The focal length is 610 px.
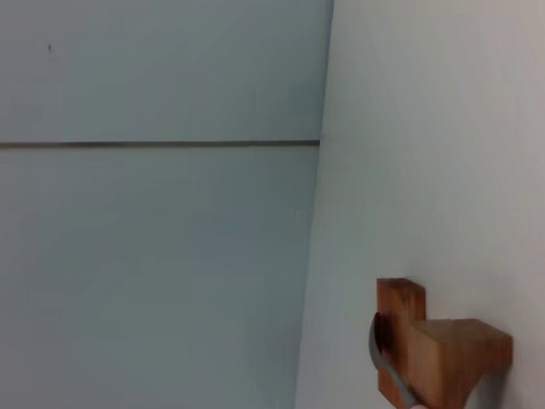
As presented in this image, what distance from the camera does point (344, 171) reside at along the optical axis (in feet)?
1.533

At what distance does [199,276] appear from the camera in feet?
1.871

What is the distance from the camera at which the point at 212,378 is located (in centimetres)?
61.2

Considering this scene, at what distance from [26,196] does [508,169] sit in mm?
406

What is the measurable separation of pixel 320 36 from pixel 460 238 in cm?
29.9

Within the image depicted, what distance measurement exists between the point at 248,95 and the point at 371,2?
156 mm

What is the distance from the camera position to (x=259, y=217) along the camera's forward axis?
1.856 feet

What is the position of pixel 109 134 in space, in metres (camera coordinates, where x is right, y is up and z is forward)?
(-0.137, 0.059, 0.513)

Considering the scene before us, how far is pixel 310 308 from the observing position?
22.92 inches

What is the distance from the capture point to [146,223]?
1.781 ft

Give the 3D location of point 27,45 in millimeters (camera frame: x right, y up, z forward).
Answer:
(-193, 125, 482)

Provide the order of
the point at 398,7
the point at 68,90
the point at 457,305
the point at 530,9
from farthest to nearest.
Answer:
the point at 68,90
the point at 398,7
the point at 457,305
the point at 530,9

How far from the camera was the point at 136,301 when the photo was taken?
0.565 metres

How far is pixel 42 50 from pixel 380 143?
11.15 inches

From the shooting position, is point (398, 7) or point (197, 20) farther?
point (197, 20)

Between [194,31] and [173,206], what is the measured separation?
15.2 centimetres

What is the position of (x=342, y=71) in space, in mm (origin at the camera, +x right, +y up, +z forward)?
(54, 103, 471)

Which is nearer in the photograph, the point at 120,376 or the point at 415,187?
the point at 415,187

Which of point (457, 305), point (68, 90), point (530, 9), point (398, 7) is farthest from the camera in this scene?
point (68, 90)

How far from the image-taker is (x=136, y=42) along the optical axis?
49.6 centimetres

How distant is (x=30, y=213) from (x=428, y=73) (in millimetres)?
360

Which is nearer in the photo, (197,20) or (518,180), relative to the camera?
(518,180)

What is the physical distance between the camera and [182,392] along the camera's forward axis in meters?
0.612
